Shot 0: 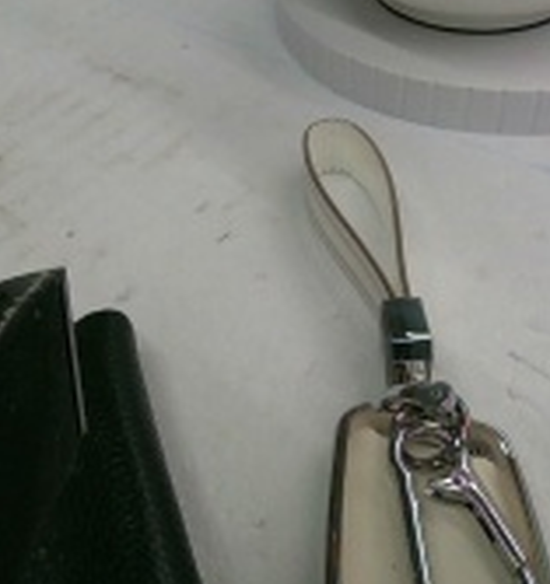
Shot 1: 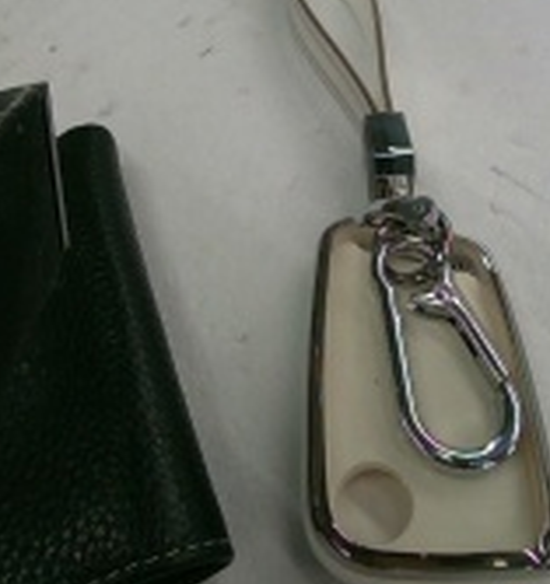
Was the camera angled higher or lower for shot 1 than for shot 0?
lower
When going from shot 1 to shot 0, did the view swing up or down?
up
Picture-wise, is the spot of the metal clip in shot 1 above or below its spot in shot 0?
above
